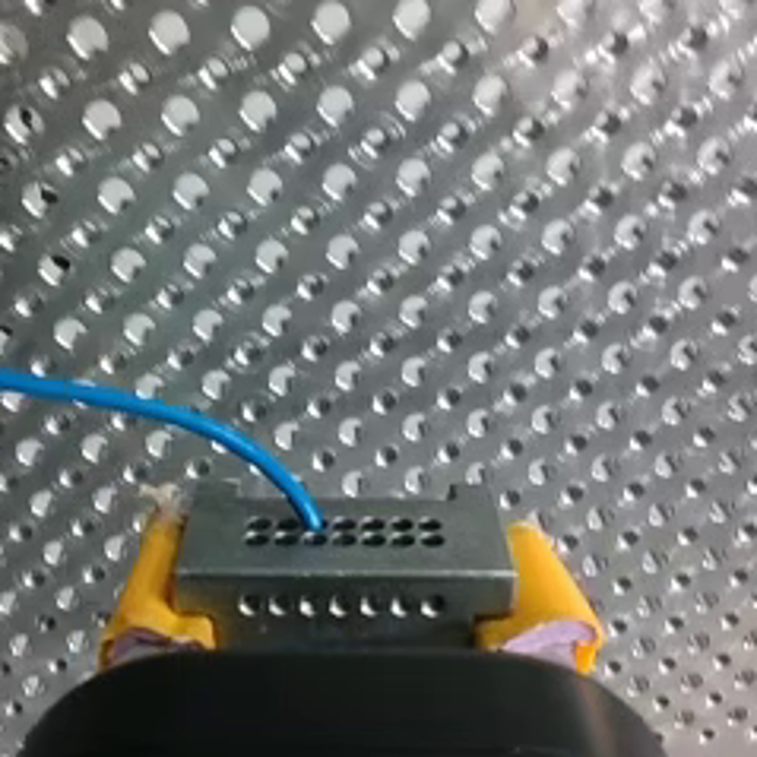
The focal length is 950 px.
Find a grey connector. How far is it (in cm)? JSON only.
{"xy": [340, 552], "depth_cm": 13.0}
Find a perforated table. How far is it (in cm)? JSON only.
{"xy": [606, 239], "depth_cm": 26.7}
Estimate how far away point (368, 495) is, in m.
0.308
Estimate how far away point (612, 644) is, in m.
0.345
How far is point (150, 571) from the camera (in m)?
0.137
